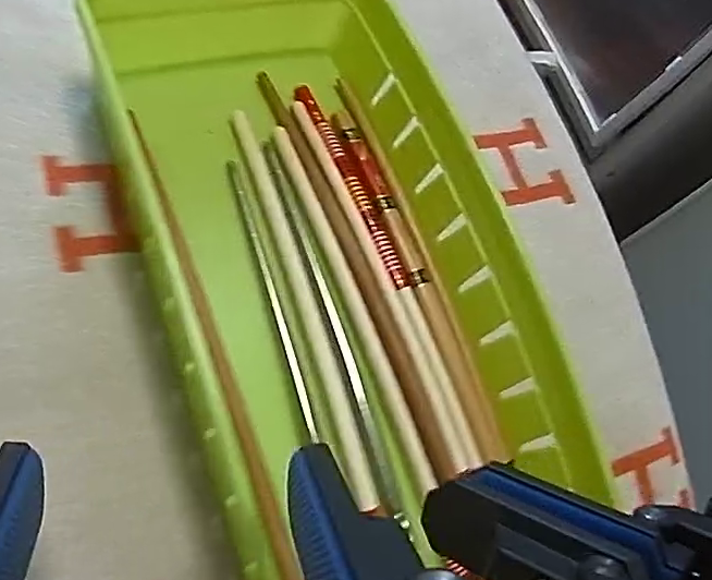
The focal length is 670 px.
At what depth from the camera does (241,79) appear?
253 millimetres

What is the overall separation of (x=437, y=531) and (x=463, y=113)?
19.8 cm

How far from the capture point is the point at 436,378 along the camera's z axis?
23.2cm

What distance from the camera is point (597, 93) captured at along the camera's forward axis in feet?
2.245

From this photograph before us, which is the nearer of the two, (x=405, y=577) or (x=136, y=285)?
(x=405, y=577)

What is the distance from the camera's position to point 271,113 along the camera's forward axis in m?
0.253

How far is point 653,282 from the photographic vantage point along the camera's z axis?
67.4 cm

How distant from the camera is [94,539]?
0.177 meters

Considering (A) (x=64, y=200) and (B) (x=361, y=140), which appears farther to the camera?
(B) (x=361, y=140)

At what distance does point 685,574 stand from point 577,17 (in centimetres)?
68.4

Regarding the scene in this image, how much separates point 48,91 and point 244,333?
11.5cm

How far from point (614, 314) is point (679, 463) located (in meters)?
0.072

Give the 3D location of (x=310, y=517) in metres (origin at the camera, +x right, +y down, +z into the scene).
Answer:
(-0.006, 0.037, 0.106)

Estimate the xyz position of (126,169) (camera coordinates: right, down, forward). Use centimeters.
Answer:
(-6.8, -3.7, 19.1)

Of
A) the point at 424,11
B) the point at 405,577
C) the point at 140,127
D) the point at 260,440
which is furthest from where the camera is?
the point at 424,11

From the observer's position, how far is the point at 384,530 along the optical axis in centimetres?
10.0

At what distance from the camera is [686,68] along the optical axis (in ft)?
1.887

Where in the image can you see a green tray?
(108, 50)
